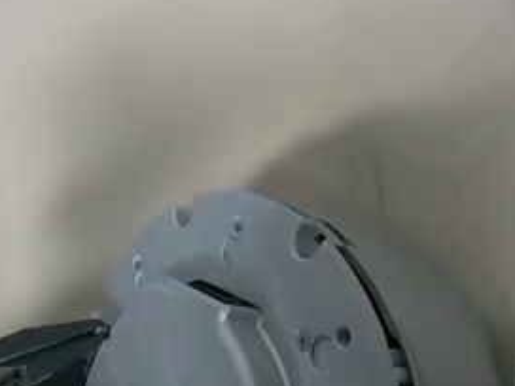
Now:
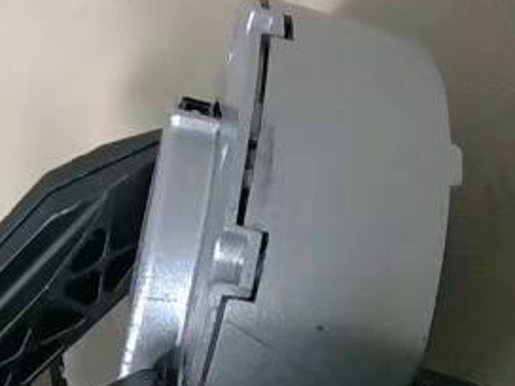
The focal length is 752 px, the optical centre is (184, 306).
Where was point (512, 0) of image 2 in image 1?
[377, 207]
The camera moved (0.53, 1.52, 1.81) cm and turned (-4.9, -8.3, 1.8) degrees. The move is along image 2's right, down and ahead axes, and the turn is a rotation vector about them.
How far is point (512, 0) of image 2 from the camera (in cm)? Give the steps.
Match in image 1: (377, 207)
Lens distortion: small
With the camera's turn undone = (377, 207) rotated by (4.9, 8.3, -1.8) degrees = (498, 126)
Parallax in y = 126 - 0 = 126 px
Pixels from centre = 126 - 306 = -180 px
Depth = (focal length × move down - pixels from centre × move ahead) / parallax = (752 × 1.52 - (-180) × 1.81) / 126 = (1143.04 - (-325.8)) / 126 = 1468.84 / 126 = 11.7 cm
